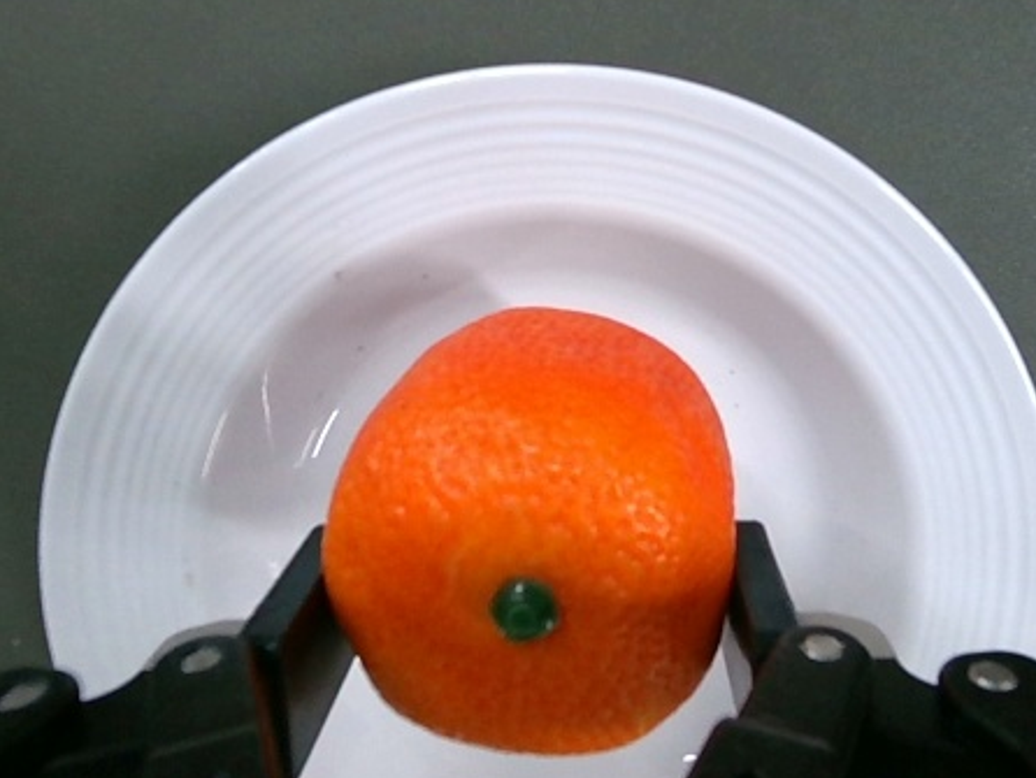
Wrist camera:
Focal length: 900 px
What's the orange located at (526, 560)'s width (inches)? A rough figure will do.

2 inches

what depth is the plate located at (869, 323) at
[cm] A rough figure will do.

19 centimeters

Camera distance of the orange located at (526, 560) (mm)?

119 millimeters

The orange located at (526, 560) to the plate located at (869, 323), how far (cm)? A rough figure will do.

11 centimeters

